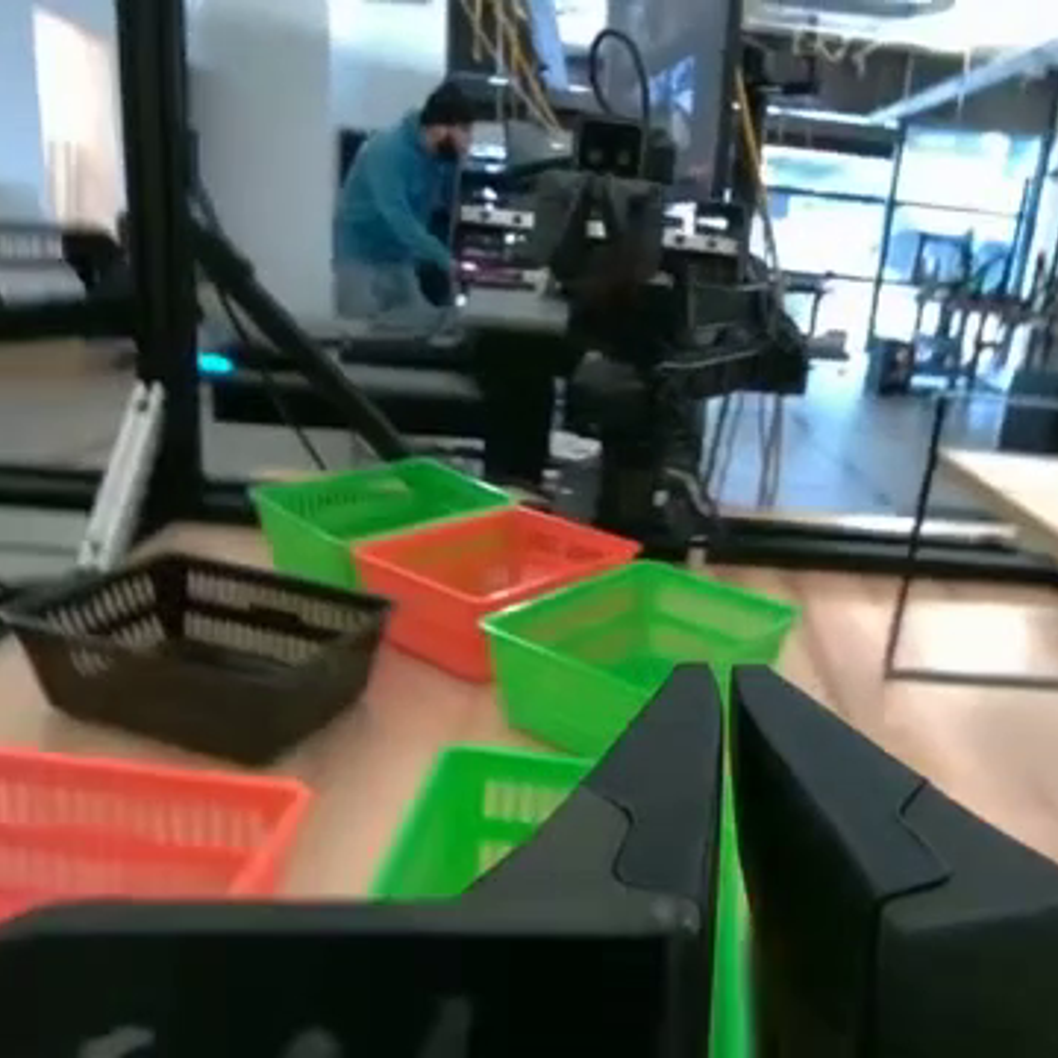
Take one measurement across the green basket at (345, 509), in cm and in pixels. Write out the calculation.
Real size ≈ 16.3 cm
Edge pixels: (268, 542), (508, 499)
Apparent size = √((508 - 268)² + (542 - 499)²) = 244 px
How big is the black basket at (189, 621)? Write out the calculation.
Real size ≈ 17.5 cm
Edge pixels: (3, 608), (360, 692)
Apparent size = √((360 - 3)² + (692 - 608)²) = 367 px
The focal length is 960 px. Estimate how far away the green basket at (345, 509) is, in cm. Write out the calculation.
Distance = focal length × real size / apparent size = 960 × 16.3 / 244 = 64.1 cm
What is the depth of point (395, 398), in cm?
103.8
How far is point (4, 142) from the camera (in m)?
3.640
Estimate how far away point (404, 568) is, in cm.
59.3
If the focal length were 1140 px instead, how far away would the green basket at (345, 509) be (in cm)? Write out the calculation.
Distance = focal length × real size / apparent size = 1140 × 16.3 / 244 = 76.2 cm
